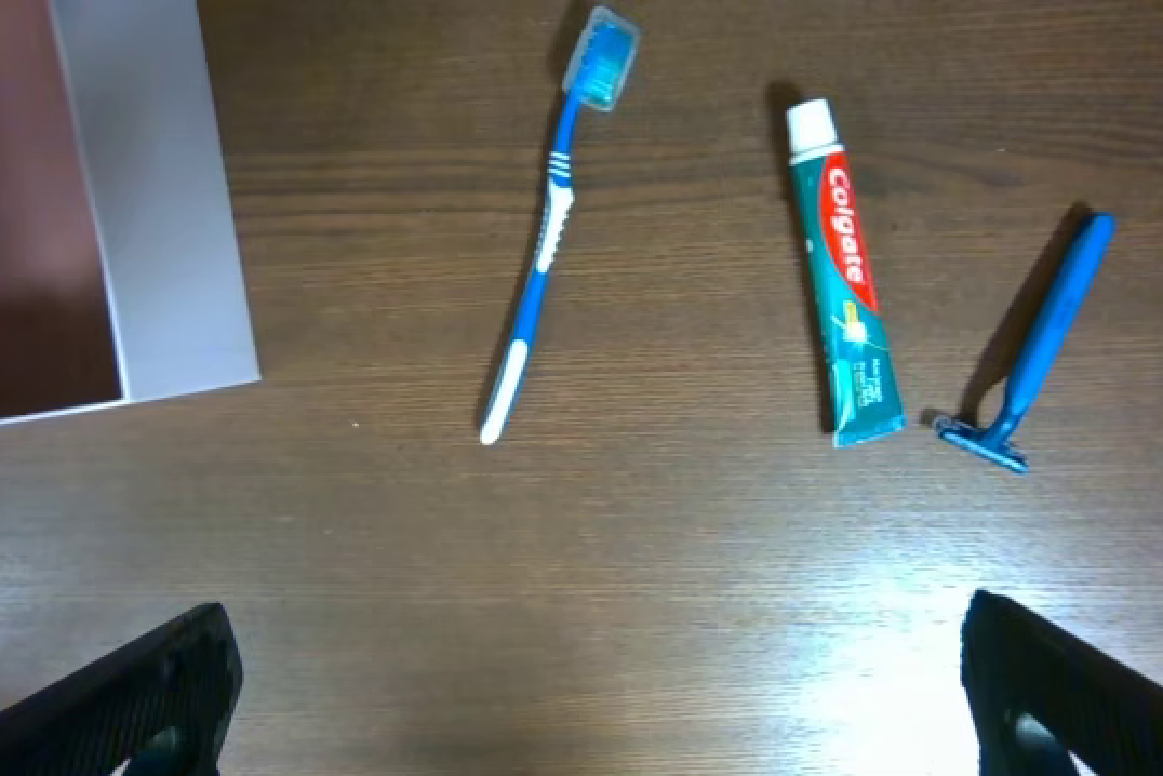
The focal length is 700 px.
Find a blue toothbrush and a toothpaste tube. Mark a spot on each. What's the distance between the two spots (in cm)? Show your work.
Blue toothbrush: pixel (606, 52), depth ≈ 29.5 cm
Toothpaste tube: pixel (870, 413), depth ≈ 30.6 cm
Gap across the image ≈ 19.1 cm
Depth gap = 30.6 - 29.5 = 1.1 cm
Distance = √(gap across the image² + depth gap²) = √(19.1² + 1.1²) = 19.1 cm
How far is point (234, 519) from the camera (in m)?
0.335
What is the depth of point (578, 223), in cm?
31.3
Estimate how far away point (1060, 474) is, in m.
0.315
